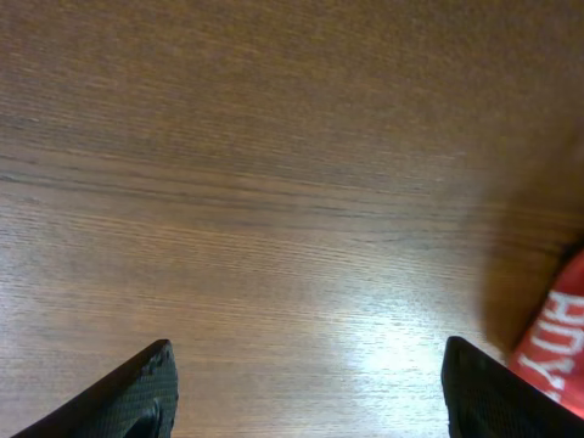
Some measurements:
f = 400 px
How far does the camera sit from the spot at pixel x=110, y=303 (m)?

0.245 m

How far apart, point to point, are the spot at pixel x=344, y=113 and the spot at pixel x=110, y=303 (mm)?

180 mm

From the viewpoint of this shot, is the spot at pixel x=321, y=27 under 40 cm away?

yes

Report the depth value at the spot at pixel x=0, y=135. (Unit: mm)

203 mm

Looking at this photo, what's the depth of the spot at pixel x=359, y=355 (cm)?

29.1 cm

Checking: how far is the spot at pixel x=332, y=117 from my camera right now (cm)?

22.4 cm

